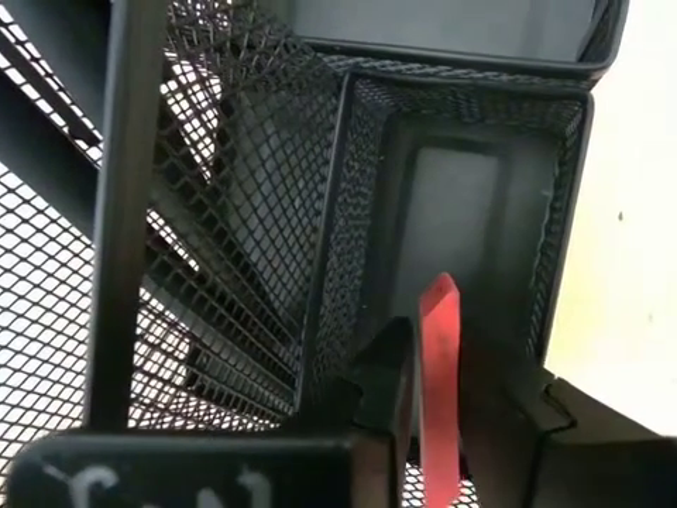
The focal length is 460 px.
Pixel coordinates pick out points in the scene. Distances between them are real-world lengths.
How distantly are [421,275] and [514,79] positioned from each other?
2.49 inches

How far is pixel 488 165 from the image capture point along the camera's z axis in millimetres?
126

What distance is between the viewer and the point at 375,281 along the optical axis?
13.9cm

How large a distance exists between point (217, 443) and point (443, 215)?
4.22 inches

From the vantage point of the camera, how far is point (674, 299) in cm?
11.4

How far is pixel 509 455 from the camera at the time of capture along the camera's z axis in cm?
6.2

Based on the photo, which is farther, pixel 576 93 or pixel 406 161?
pixel 406 161

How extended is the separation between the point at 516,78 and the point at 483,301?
2.53 inches

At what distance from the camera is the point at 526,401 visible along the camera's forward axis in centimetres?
6.2

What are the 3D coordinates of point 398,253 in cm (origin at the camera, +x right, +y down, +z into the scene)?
(1.8, 0.0, 13.6)

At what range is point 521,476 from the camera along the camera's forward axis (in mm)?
59

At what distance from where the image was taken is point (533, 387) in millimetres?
66

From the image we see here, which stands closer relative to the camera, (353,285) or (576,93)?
(576,93)

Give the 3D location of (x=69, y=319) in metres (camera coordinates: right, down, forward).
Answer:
(-0.100, 0.025, 0.179)

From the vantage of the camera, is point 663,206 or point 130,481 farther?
point 663,206

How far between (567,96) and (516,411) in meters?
0.064

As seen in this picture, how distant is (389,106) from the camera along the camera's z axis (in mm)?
130

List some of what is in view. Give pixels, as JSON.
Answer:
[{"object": "small red eraser", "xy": [440, 337]}]
